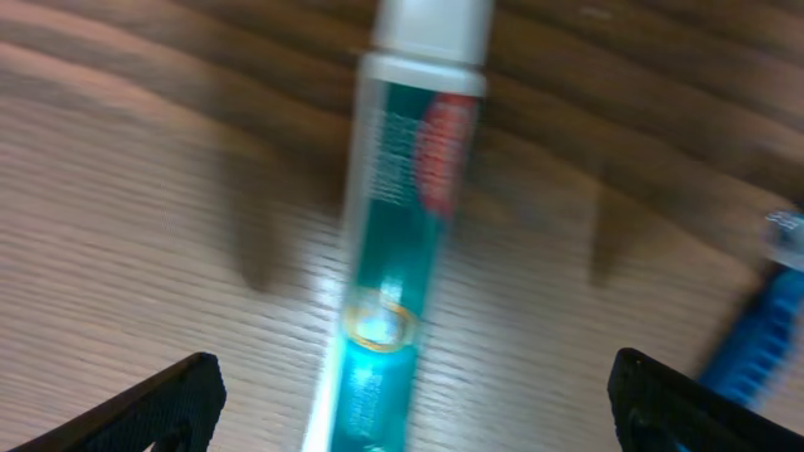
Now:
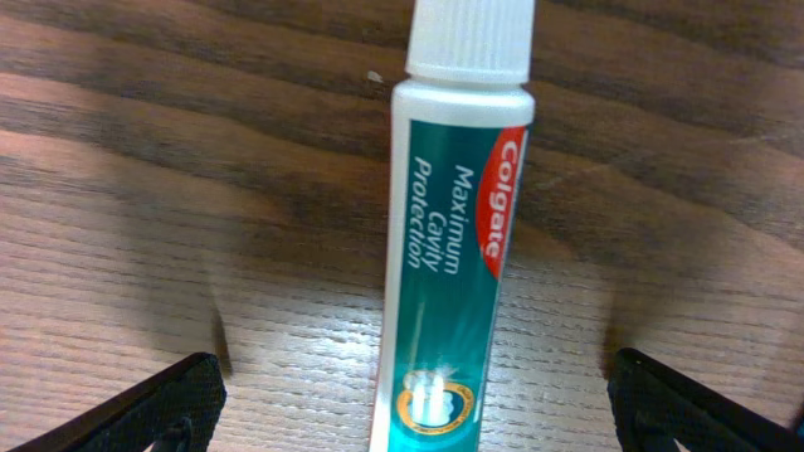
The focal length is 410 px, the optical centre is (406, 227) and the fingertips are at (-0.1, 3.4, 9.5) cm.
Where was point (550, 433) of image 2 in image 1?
[486, 380]
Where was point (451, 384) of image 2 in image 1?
[394, 306]
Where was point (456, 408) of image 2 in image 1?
[397, 329]
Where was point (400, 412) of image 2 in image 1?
[347, 324]
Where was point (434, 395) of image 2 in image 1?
[378, 313]
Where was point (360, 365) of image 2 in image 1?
[331, 299]
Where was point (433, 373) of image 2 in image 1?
[379, 292]
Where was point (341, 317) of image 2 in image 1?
[318, 254]
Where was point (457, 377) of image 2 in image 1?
[401, 300]
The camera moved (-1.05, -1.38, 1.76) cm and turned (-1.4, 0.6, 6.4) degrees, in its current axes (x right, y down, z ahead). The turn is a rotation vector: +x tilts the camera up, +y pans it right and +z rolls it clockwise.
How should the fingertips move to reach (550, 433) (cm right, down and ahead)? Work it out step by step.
Same point in image 1: (486, 380)
Lens distortion: small
Without the rotation = (486, 380) rotated by (1.4, -0.6, -6.4) degrees = (497, 359)
Parallax in y = 359 − 433 = -74 px
Pixels from centre = 359 − 227 = 132 px
Depth = (focal length × move down − pixels from centre × move ahead) ÷ parallax = (410 × (-1.38) − 132 × 1.76) ÷ (-74) = (-565.8 − 232.32) ÷ (-74) = -798.12 ÷ (-74) = 10.8 cm
Right of the camera = (x − centre x) × depth ÷ focal length = (550 − 406) × 10.8 ÷ 410 = 3.8 cm
Down from the camera = (y − centre y) × depth ÷ focal length = (433 − 227) × 10.8 ÷ 410 = 5.4 cm
From the fingertips = (right, down, depth) − fingertips = (3.8, 5.4, 10.8) − (-0.1, 3.4, 9.5) = (3.9, 2.0, 1.3) cm
Would the fingertips close on that exact spot? no
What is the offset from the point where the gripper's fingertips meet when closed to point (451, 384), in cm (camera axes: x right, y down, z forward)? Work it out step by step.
Same point in image 1: (394, 306)
Lens distortion: small
Without the rotation = (394, 306) rotated by (1.4, -0.6, -6.4) degrees = (398, 297)
Parallax in y = 297 − 384 = -87 px
Pixels from centre = 297 − 227 = 70 px
Depth = (focal length × move down − pixels from centre × move ahead) ÷ parallax = (410 × (-1.38) − 70 × 1.76) ÷ (-87) = (-565.8 − 123.2) ÷ (-87) = -689 ÷ (-87) = 7.9 cm
Right of the camera = (x − centre x) × depth ÷ focal length = (451 − 406) × 7.9 ÷ 410 = 0.9 cm
Down from the camera = (y − centre y) × depth ÷ focal length = (384 − 227) × 7.9 ÷ 410 = 3.0 cm
From the fingertips = (right, down, depth) − fingertips = (0.9, 3.0, 7.9) − (-0.1, 3.4, 9.5) = (1.0, -0.4, -1.6) cm
Would the fingertips close on that exact spot? maybe
